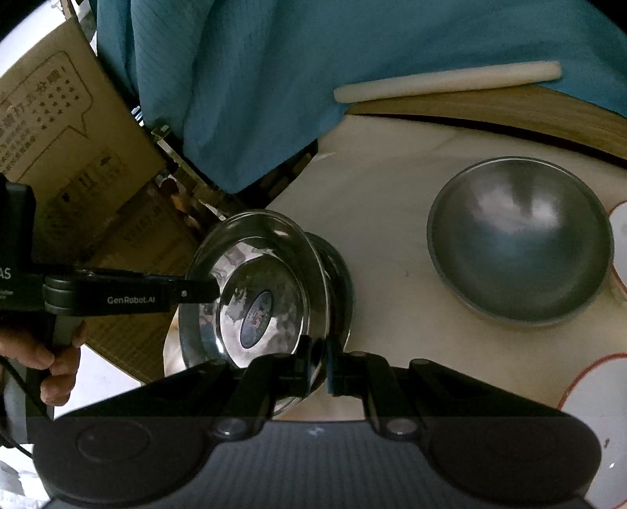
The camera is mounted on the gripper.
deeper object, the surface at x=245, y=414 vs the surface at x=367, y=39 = surface at x=367, y=39
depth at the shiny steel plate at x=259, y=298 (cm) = 19.7
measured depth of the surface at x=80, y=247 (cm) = 22.7
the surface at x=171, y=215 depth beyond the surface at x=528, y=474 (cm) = 26.5
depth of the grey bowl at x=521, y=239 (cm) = 15.5
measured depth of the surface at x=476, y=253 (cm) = 17.0
